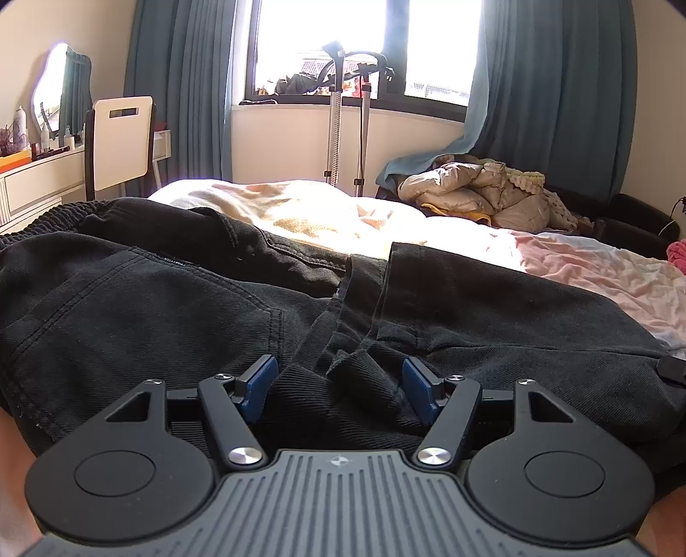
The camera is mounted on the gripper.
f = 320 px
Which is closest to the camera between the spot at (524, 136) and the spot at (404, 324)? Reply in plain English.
Going with the spot at (404, 324).
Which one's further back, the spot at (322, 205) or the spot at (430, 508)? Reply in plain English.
The spot at (322, 205).
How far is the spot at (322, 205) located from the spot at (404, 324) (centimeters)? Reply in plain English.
26.0 cm or so.
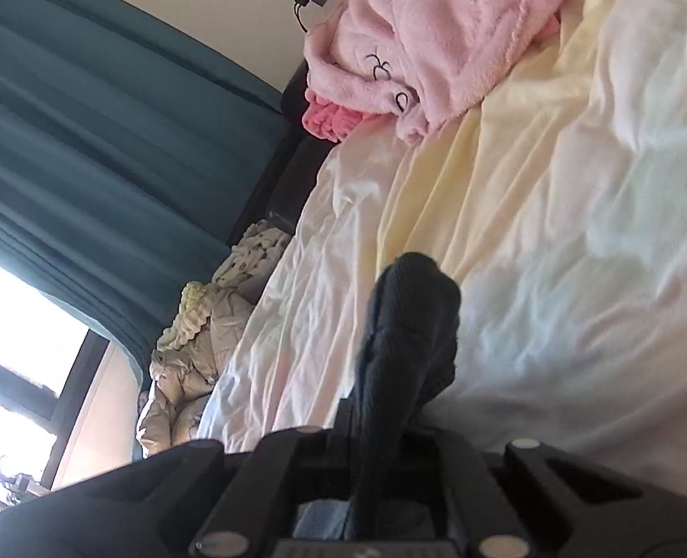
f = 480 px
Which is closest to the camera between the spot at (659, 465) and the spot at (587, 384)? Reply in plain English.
Going with the spot at (659, 465).
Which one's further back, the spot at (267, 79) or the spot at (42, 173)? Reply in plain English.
The spot at (267, 79).
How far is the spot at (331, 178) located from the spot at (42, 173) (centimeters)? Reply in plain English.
135.0 cm or so.
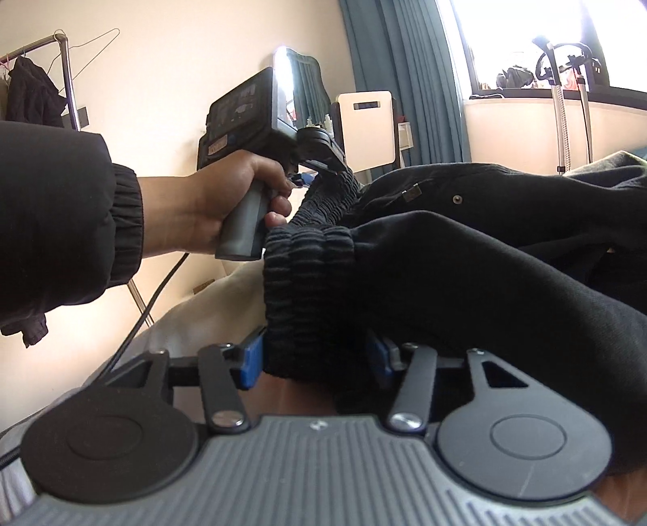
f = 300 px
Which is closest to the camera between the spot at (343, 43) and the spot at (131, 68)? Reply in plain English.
Going with the spot at (131, 68).
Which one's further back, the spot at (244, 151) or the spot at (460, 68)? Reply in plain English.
The spot at (460, 68).
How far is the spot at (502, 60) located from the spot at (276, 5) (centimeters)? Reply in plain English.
135.6 cm or so.
